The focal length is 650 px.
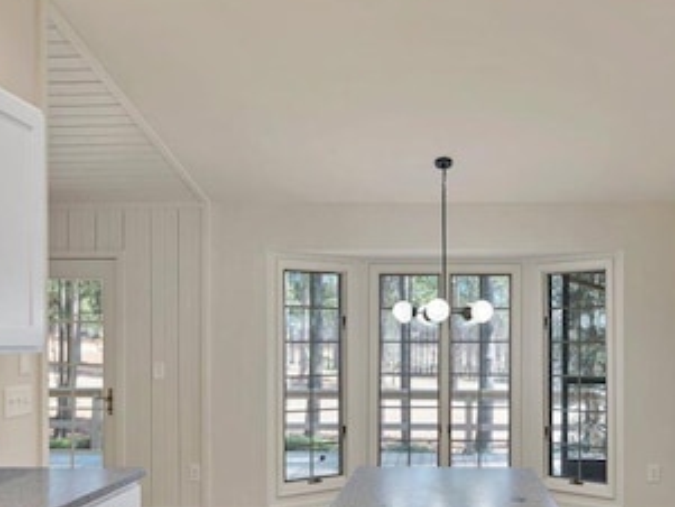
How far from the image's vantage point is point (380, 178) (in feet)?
15.2

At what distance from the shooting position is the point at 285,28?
3.35 metres

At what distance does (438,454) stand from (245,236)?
2324mm

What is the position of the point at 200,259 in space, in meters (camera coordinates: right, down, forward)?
(-0.98, 0.07, 5.05)

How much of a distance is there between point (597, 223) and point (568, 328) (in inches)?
33.6

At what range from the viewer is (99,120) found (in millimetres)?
4228

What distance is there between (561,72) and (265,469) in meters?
3.42

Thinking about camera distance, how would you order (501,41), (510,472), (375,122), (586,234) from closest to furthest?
(510,472) → (501,41) → (375,122) → (586,234)

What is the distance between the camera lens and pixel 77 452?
16.5ft

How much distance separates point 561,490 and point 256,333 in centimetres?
270

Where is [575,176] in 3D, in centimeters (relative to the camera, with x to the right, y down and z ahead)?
(167, -53, 440)

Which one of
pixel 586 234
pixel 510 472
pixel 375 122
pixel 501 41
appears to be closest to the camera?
pixel 510 472

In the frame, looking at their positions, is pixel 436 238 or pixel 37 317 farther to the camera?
pixel 436 238

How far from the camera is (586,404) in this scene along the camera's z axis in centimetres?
476

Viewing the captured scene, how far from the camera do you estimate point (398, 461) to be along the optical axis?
5181mm

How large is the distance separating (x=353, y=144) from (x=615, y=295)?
2.25 meters

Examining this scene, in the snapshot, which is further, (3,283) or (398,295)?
(398,295)

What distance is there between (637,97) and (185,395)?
12.1 ft

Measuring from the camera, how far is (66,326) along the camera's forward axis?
514cm

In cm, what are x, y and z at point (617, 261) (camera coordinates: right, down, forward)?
(212, 6, 465)

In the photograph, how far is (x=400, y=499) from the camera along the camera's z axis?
6.69 feet

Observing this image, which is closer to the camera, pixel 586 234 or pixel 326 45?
pixel 326 45

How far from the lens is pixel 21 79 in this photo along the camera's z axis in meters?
3.10
